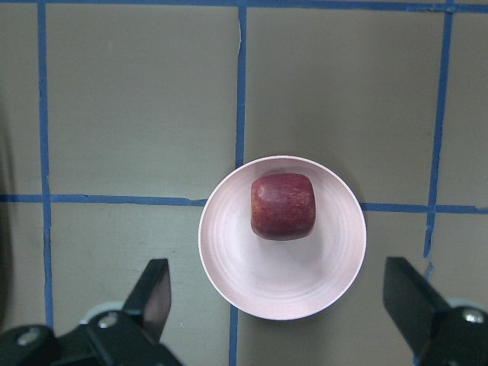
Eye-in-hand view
How far sideways must you move the gripper to be aligned with the apple? Tell me briefly.

About 0.7 inches right, I think.

Would the hand remain short of the plate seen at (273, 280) following a 14 inches forward move along its axis? Return a boolean.

false

Would the hand remain short of the apple following a 4 inches forward move along its axis? Return a boolean.

true

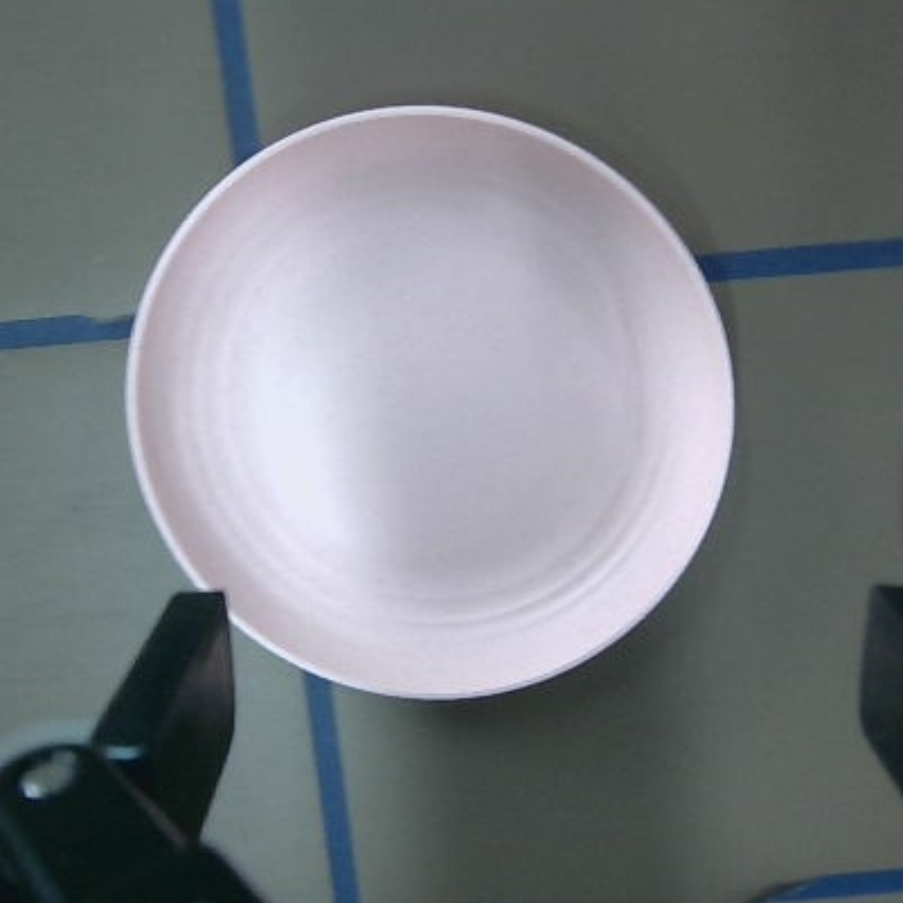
How far sideways must you move the gripper to be aligned with the plate seen at (428, 383)? Tell me briefly.

About 1.2 inches left, I think.

Would the hand remain short of the plate seen at (428, 383) following a 5 inches forward move along its axis? Return a boolean.

true

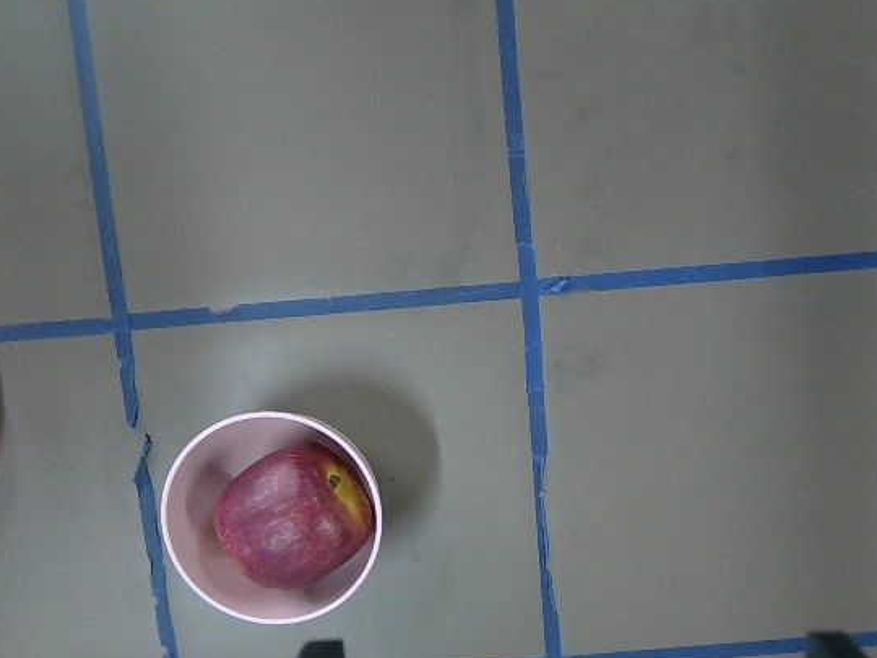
How far sideways must you move the gripper to be aligned with the apple? Tell me briefly.

About 5.2 inches left, I think.

Would the hand remain short of the apple following a 7 inches forward move along its axis? Return a boolean.

true

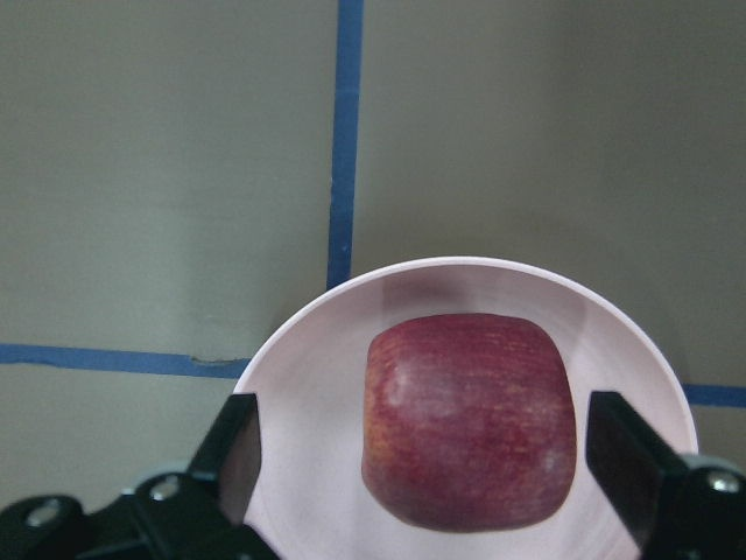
How far sideways must you move the gripper to be aligned with the apple? Tell me briefly.

About 0.6 inches right, I think.

Would the hand remain short of the plate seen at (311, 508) following a 6.3 inches forward move along its axis? Return a boolean.

false

